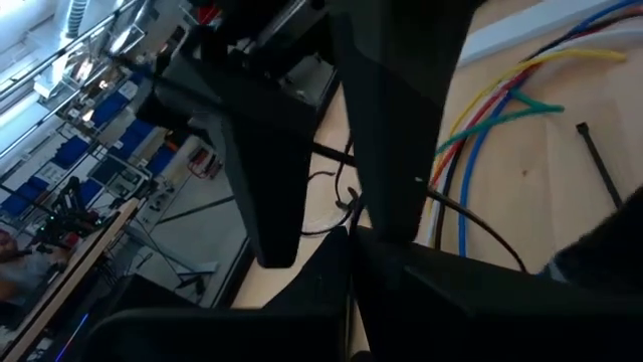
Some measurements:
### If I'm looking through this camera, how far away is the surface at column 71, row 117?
160.0 in

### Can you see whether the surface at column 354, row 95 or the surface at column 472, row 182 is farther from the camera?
the surface at column 472, row 182

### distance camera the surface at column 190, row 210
148.2 in

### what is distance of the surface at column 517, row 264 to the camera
8.2 in

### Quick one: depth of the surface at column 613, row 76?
9.7 in

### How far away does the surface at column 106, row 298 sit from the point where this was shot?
69.5 in

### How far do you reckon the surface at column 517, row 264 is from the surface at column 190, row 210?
155.0 in

